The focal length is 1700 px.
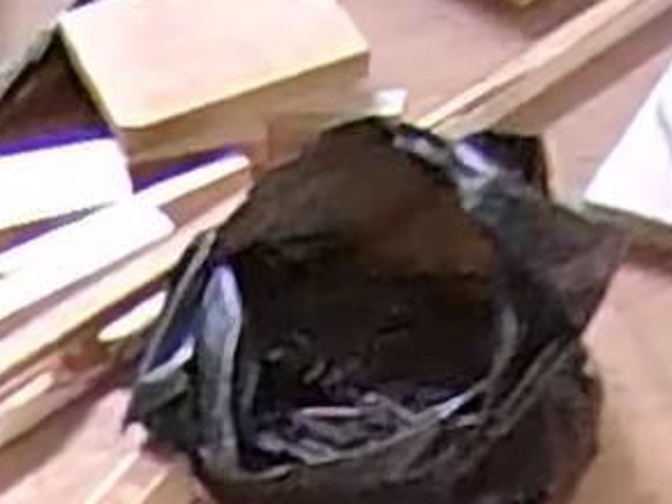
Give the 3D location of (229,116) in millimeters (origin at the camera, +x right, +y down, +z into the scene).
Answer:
(-46, -59, 750)

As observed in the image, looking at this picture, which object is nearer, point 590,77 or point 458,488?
point 458,488

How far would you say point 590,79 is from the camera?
0.790m

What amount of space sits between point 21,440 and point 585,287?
231 millimetres

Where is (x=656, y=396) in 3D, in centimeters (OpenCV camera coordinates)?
(12.4, 5.6, 65.0)

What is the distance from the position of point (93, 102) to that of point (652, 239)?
0.253 metres

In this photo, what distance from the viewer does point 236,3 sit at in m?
0.786

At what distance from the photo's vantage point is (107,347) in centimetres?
68.5

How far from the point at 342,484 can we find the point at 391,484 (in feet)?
0.056

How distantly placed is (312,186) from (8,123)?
0.528 ft

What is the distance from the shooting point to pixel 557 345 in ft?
1.931

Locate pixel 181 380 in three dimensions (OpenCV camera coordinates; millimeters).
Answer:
(-57, 47, 627)

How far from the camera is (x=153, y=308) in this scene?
69.0 cm

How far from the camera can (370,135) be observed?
66.4cm

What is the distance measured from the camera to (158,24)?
0.778 m

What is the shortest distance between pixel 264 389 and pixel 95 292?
0.287ft

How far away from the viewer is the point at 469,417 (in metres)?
0.588

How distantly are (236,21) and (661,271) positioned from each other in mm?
227

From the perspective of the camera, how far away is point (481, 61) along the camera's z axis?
2.587ft
